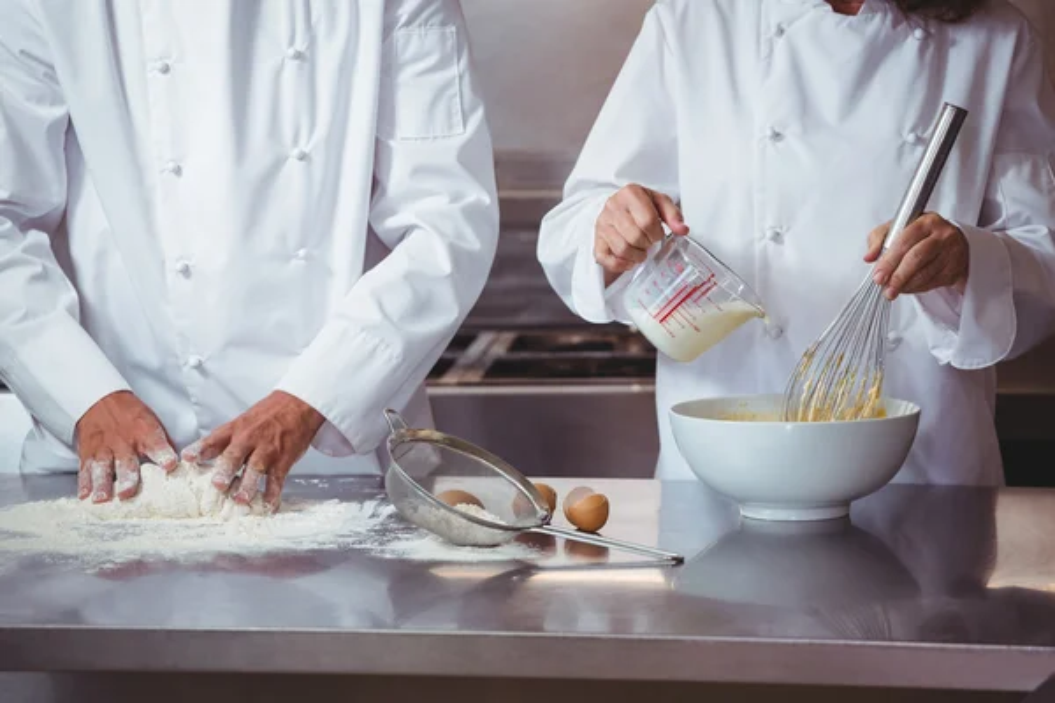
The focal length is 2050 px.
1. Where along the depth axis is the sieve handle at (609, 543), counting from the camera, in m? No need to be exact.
1.94
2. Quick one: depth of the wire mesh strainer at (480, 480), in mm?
2055
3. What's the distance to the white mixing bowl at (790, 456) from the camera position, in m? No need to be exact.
2.00
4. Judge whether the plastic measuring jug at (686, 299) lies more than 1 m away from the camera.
Yes.
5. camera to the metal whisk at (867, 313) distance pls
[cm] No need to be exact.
218
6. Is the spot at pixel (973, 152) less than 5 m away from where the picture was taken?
Yes.
